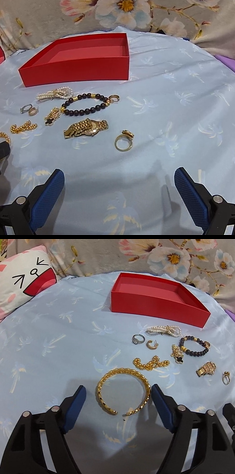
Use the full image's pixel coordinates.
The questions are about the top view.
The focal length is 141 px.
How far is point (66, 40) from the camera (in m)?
0.383
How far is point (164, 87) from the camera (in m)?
0.246
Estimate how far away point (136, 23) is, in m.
0.456
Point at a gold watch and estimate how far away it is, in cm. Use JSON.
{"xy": [86, 128], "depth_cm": 17.0}
